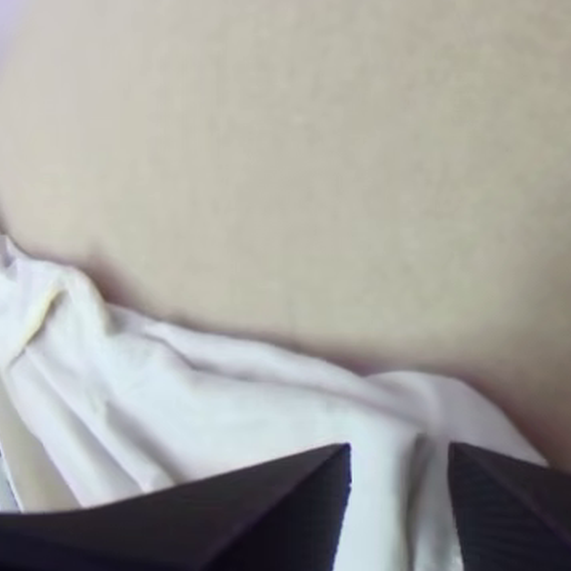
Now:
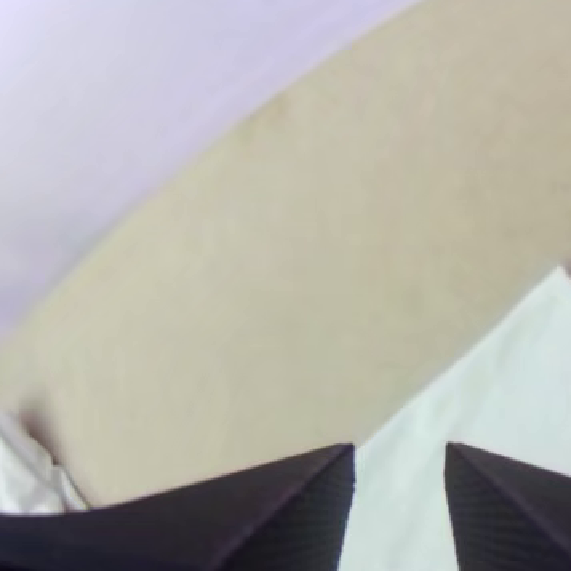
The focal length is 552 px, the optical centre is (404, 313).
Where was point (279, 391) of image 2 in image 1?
[95, 50]
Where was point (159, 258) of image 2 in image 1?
[37, 19]
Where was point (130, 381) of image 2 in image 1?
[30, 122]
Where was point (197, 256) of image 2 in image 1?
out of view
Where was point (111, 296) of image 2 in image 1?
[16, 71]
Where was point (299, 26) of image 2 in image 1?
out of view
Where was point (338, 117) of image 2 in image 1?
out of view
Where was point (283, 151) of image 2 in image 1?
out of view
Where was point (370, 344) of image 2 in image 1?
out of view
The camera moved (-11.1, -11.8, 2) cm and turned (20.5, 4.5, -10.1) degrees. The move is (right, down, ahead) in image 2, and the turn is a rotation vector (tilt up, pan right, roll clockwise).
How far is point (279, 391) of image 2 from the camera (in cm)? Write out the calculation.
In image 1: (95, 50)
Lens distortion: too large to triangulate
Depth by eye ≈ 24.9 cm
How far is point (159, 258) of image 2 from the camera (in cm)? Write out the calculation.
In image 1: (37, 19)
Lens distortion: too large to triangulate
Depth by eye ≈ 32.9 cm
